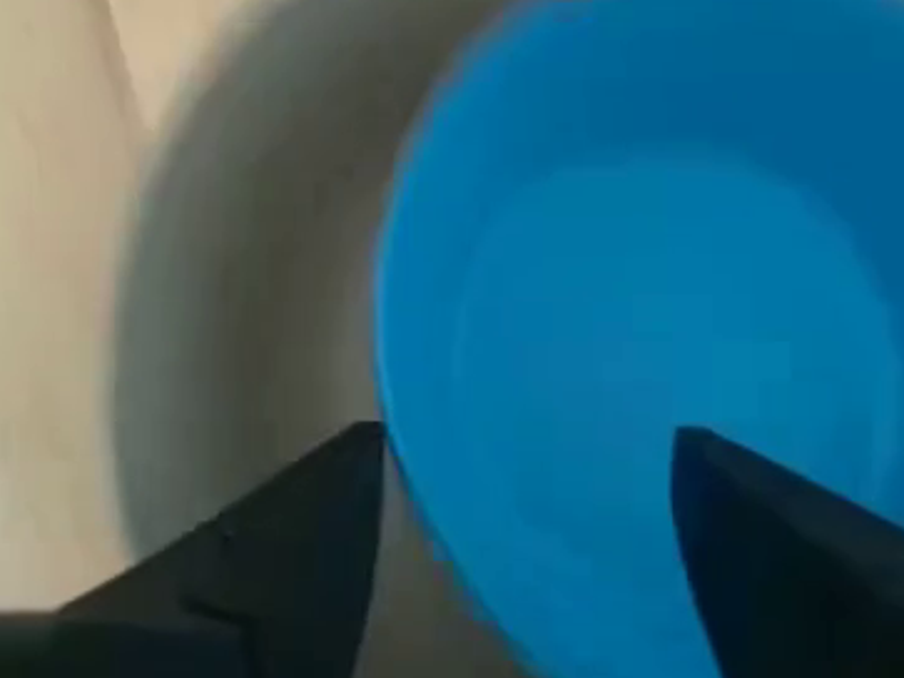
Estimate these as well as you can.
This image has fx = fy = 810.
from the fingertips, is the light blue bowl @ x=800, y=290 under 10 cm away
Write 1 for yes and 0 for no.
1
